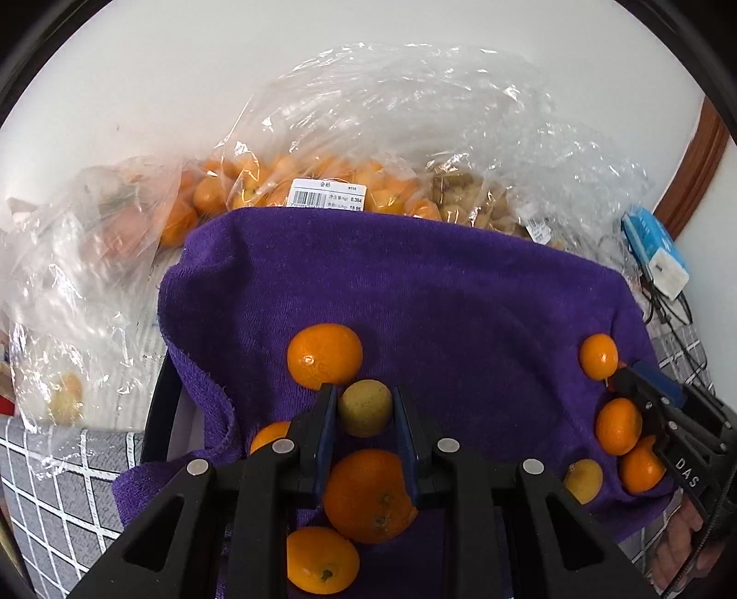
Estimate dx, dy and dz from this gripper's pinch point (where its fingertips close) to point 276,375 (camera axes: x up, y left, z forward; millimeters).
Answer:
(6, 45, 9)

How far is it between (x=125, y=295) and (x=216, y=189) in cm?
11.5

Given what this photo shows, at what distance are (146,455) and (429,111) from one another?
301 millimetres

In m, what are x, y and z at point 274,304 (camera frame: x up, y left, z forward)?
(0.009, 0.053, 0.162)

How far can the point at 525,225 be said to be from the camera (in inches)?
7.52

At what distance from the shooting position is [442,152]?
21.2 cm

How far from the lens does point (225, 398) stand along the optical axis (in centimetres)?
10.9

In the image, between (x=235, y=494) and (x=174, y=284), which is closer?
(x=235, y=494)

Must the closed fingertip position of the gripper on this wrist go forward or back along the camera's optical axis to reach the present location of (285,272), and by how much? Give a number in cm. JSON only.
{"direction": "forward", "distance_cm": 3.9}

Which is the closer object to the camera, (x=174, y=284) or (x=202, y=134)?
(x=174, y=284)

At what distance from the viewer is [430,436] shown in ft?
0.27

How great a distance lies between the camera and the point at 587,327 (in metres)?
0.18

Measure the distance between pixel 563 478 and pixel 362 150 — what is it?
0.900 feet

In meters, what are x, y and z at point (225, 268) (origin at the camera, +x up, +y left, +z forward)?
(0.029, 0.079, 0.146)

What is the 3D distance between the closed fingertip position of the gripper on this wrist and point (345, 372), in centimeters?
1.5

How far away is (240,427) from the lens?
4.45 inches

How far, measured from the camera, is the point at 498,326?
6.68 inches

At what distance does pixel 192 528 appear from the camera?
0.136ft

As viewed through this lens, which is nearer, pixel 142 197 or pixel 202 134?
pixel 142 197

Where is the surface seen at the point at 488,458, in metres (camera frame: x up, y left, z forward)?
(-0.073, -0.066, 0.126)

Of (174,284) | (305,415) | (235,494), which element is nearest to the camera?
(235,494)

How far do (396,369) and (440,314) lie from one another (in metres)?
0.05

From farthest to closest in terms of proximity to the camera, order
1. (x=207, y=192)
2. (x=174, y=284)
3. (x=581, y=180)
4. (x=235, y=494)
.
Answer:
(x=581, y=180), (x=207, y=192), (x=174, y=284), (x=235, y=494)

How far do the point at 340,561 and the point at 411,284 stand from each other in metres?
0.16

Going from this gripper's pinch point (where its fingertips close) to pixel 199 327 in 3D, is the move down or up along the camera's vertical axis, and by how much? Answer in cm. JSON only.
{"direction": "up", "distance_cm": 3.1}

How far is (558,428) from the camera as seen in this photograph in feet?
0.44

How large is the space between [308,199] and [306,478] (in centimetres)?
17.4
